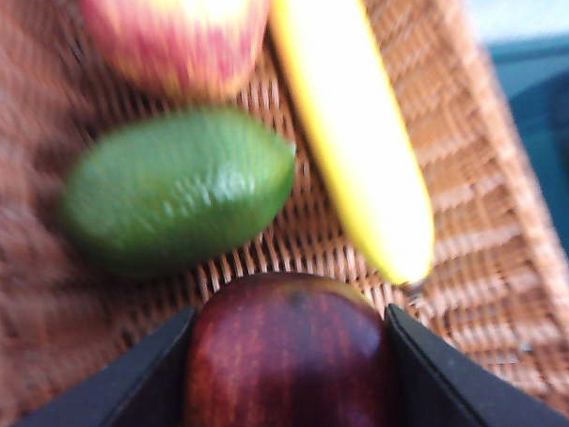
Q1. the camera and the banana located at (x=356, y=132) less than 0.4 m apart?
A. Yes
B. No
A1. A

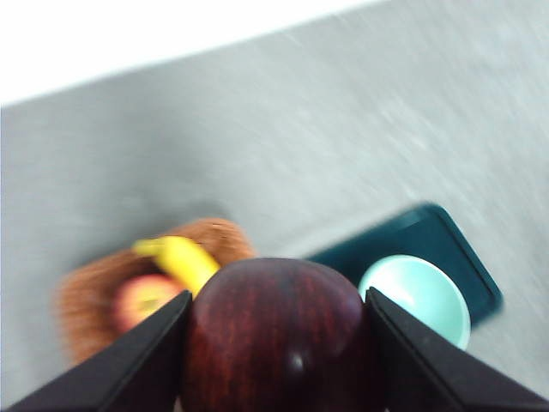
Q2. the camera and the basket located at (x=85, y=300) less than 0.9 m apart?
A. Yes
B. No
A2. A

